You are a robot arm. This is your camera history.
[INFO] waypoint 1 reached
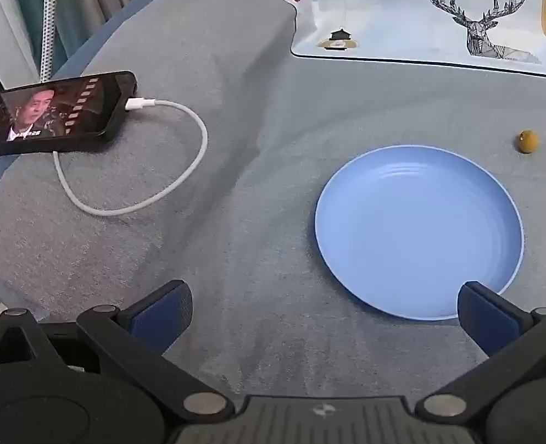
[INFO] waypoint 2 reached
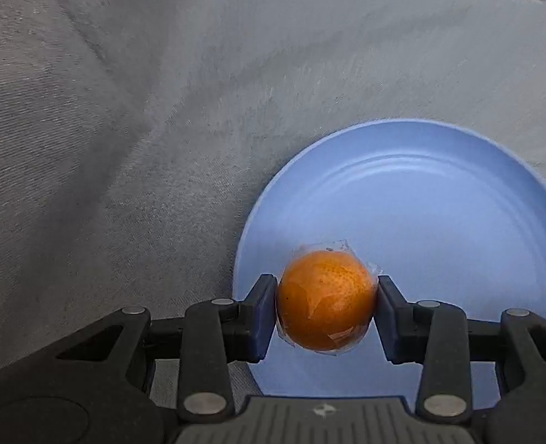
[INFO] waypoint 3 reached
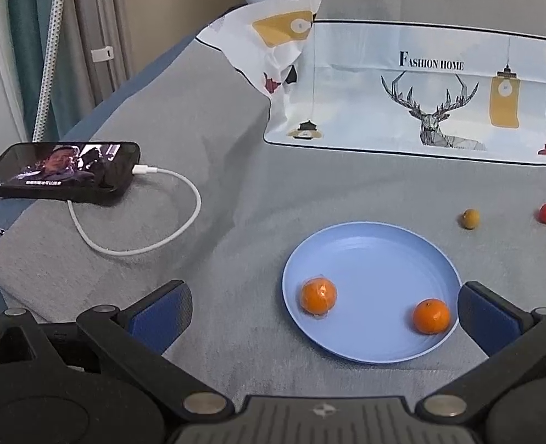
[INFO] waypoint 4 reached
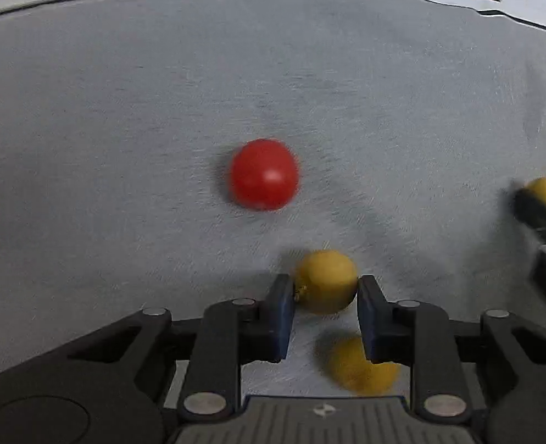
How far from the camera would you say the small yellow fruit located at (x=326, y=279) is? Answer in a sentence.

The camera depth at the small yellow fruit located at (x=326, y=279) is 14.3 cm.

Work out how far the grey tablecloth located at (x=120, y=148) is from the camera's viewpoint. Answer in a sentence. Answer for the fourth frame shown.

From the lens, the grey tablecloth located at (x=120, y=148) is about 17.7 cm away.

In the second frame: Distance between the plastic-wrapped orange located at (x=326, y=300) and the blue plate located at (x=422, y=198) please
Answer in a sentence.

The plastic-wrapped orange located at (x=326, y=300) and the blue plate located at (x=422, y=198) sit about 13.2 cm from each other.

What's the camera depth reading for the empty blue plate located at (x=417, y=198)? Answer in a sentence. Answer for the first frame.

From the lens, the empty blue plate located at (x=417, y=198) is about 39.4 cm away.

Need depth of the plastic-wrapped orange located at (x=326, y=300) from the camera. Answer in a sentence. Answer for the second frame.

Looking through the camera, the plastic-wrapped orange located at (x=326, y=300) is about 12.5 cm away.

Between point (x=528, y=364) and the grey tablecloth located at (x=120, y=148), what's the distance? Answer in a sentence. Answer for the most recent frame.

Point (x=528, y=364) and the grey tablecloth located at (x=120, y=148) are 17.5 cm apart.

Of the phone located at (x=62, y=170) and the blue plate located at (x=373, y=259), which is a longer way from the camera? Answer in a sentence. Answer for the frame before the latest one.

Ranking the phone located at (x=62, y=170) and the blue plate located at (x=373, y=259) by depth, the farther comes out as the blue plate.

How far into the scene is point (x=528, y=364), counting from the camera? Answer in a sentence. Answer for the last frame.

The z-distance from the camera to point (x=528, y=364) is 6.5 cm.

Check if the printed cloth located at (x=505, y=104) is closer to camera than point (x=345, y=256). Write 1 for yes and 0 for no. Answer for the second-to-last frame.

0

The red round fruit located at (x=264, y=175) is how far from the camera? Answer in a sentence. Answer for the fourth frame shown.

The red round fruit located at (x=264, y=175) is at a depth of 16.4 cm.

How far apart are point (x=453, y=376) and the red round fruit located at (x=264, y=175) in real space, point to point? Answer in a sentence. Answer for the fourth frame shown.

Taking depth into account, point (x=453, y=376) and the red round fruit located at (x=264, y=175) are 11.4 cm apart.

